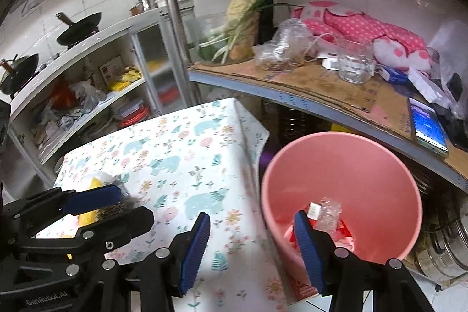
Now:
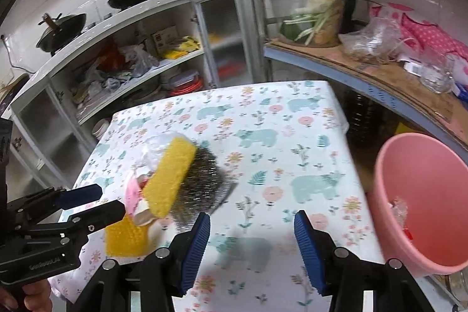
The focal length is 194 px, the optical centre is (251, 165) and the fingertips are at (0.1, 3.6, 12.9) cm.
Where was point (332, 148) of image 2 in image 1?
[223, 165]
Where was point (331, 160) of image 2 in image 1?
[221, 177]
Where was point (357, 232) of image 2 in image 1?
[236, 242]
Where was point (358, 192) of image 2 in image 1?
[240, 204]
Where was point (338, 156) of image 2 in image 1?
[226, 172]
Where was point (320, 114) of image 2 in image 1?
[219, 133]
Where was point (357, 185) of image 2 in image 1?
[240, 198]
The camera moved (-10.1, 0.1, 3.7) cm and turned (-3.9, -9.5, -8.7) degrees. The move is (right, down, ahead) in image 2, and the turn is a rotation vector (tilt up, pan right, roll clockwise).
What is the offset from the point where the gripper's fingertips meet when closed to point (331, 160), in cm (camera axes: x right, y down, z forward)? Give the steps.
Same point in image 1: (221, 177)
Lens distortion: too large to triangulate
Depth by eye: about 23.7 cm
Right of the camera: about 10.4 cm
Down from the camera: about -0.6 cm
From the fingertips = (right, down, depth) - fingertips = (10.4, -0.6, 23.7) - (0.1, 3.6, 12.9) = (10.3, -4.2, 10.8) cm
Between the fingers? no
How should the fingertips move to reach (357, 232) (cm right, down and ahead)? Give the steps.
Same point in image 1: (236, 242)
Lens distortion: too large to triangulate
Depth by eye: about 16.7 cm
Right of the camera: about 10.8 cm
Down from the camera: about 6.8 cm
From the fingertips = (right, down, depth) - fingertips = (10.8, 6.8, 16.7) - (0.1, 3.6, 12.9) = (10.7, 3.2, 3.8) cm
Between the fingers? no
